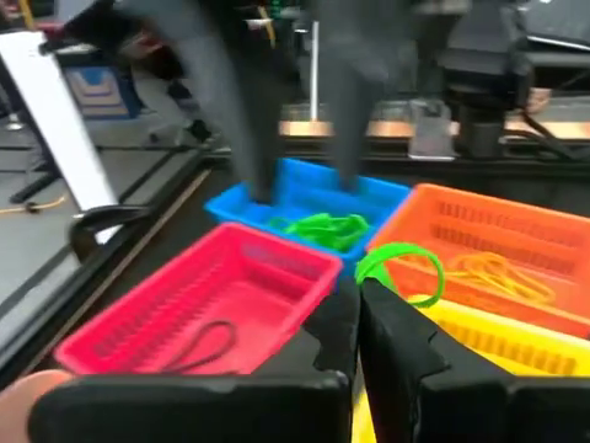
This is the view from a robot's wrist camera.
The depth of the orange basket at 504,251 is 32.9 cm.
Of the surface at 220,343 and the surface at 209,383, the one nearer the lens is the surface at 209,383.
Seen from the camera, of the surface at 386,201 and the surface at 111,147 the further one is the surface at 111,147.
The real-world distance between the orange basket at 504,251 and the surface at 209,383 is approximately 35.0 cm.
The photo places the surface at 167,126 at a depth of 306.4 cm.
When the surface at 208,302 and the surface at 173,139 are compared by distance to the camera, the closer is the surface at 208,302.
